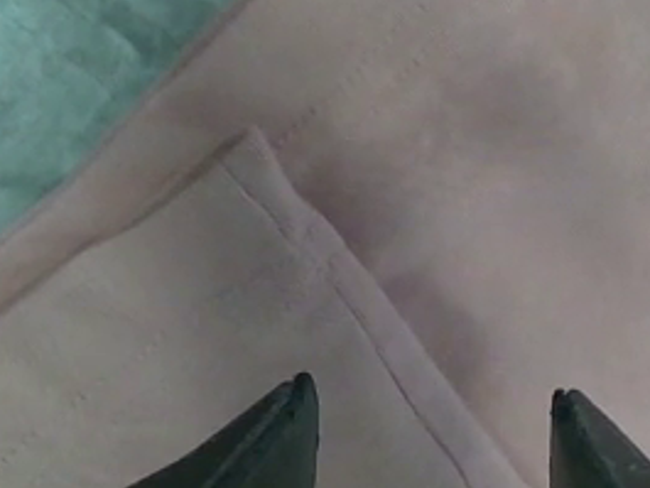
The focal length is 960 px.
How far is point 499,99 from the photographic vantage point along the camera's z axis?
17.2 cm

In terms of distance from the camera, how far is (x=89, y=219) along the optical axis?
0.165 metres

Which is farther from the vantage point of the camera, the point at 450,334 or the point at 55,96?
the point at 450,334

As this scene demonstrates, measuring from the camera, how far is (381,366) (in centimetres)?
18.7

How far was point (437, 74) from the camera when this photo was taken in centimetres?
16.9

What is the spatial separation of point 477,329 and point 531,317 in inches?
0.46

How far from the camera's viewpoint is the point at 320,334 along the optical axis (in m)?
0.182

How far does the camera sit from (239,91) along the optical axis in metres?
0.163

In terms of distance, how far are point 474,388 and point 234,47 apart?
0.271ft

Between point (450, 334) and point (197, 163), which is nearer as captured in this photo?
point (197, 163)

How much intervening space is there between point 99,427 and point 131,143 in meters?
0.053

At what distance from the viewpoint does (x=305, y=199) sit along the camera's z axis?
0.563 ft

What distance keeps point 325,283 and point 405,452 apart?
43mm

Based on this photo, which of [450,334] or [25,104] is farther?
[450,334]

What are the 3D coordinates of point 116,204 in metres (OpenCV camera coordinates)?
(-0.034, -0.006, 0.165)

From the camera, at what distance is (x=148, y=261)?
6.69 inches

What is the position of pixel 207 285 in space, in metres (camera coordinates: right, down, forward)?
(-0.020, 0.008, 0.174)

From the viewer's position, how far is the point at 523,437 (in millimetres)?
200

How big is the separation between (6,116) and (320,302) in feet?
0.199

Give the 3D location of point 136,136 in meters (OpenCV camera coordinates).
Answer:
(-0.030, -0.017, 0.162)
